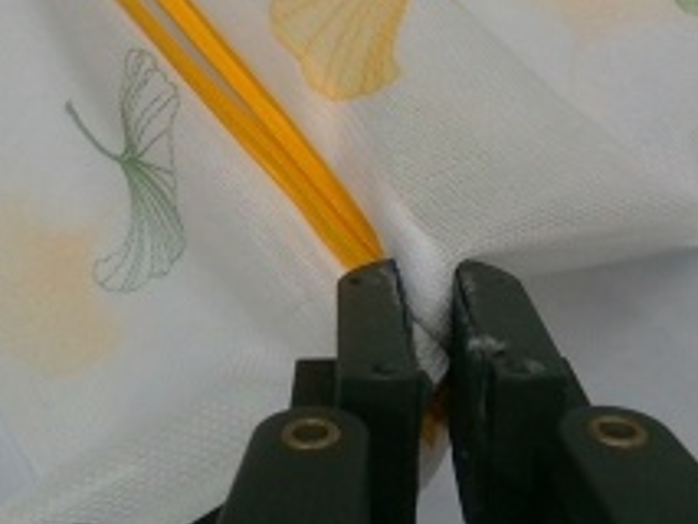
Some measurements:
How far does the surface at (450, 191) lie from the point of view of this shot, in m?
It's 0.117 m away.
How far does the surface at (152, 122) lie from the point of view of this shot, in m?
It's 0.172 m away.
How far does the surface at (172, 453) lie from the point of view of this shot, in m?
It's 0.133 m away.
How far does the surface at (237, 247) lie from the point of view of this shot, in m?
It's 0.152 m away.
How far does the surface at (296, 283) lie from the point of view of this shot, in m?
It's 0.138 m away.
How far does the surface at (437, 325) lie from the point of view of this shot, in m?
It's 0.100 m away.
